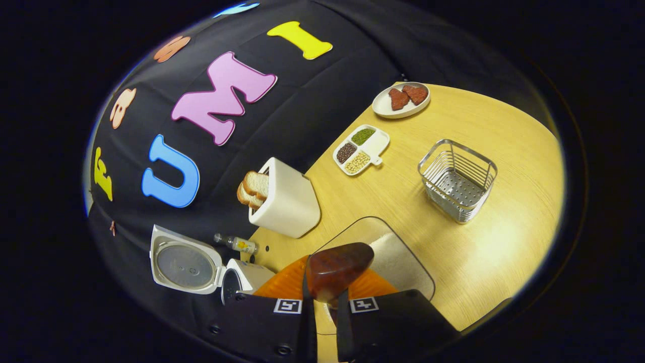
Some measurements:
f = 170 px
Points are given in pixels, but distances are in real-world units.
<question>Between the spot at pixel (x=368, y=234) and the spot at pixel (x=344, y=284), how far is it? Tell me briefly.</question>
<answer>About 24.5 cm.</answer>
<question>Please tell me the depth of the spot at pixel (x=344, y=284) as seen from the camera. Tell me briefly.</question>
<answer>Close to 7.4 cm.</answer>
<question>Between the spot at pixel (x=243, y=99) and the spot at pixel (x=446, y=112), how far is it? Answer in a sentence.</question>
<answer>My estimate is 64.2 cm.</answer>
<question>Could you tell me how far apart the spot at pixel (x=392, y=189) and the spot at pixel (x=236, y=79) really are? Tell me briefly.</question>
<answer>64.9 cm or so.</answer>
